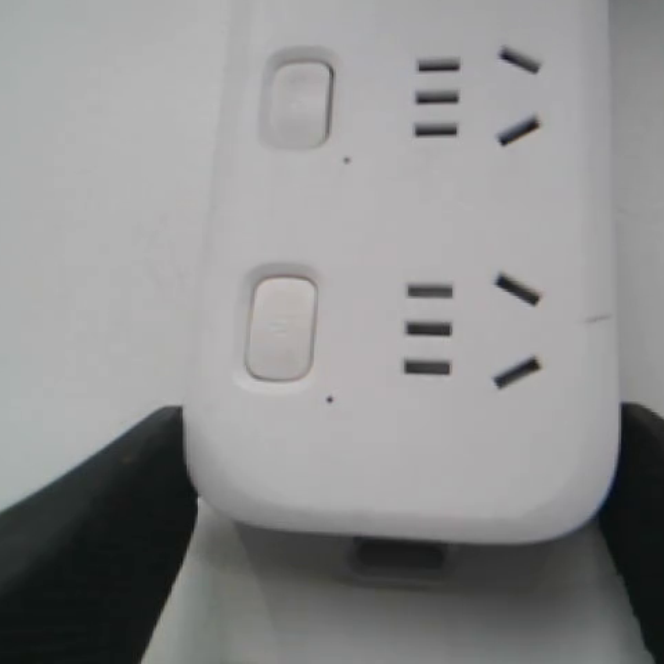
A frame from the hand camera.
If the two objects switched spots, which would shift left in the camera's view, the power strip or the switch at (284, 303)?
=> the power strip
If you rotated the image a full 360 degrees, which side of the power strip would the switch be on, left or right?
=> left
